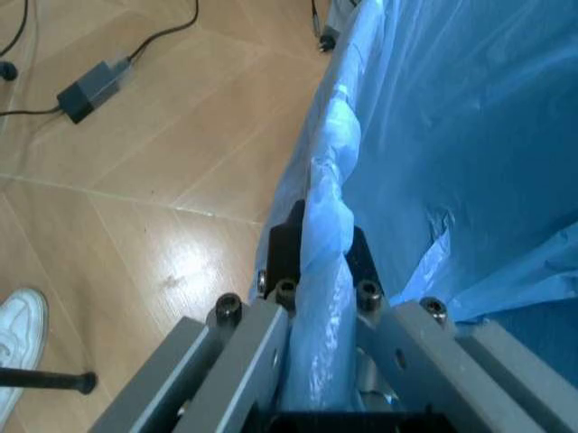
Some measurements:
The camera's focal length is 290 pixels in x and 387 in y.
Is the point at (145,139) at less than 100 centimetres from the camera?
yes
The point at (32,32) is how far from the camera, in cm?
72.3 centimetres
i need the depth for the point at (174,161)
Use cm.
73.3 centimetres
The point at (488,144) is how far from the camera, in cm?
19.2 centimetres
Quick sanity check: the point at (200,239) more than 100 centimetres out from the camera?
no
